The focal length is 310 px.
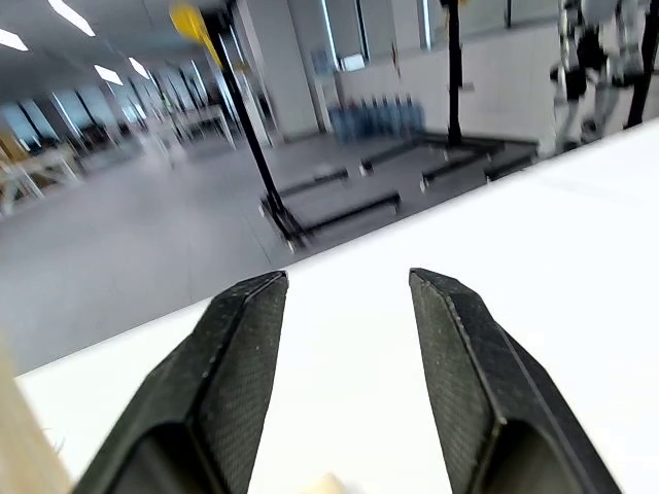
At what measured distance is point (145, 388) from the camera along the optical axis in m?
0.059

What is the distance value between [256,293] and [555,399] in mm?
66

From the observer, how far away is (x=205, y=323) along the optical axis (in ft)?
0.216

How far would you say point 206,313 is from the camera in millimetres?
69

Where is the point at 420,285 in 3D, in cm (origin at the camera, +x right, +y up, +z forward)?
(2.2, -0.7, 8.6)

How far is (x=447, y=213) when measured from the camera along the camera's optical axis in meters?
0.482

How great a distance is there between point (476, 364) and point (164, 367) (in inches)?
2.33

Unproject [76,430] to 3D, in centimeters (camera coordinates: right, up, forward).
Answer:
(-24.2, -15.4, 28.3)

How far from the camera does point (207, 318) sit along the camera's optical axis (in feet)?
0.221

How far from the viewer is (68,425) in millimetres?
289

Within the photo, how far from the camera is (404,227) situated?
47.2 centimetres

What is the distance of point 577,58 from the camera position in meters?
1.301

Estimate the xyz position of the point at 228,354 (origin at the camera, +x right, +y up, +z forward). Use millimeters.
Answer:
(-22, -18, 61)

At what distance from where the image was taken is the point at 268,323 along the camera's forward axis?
0.082m
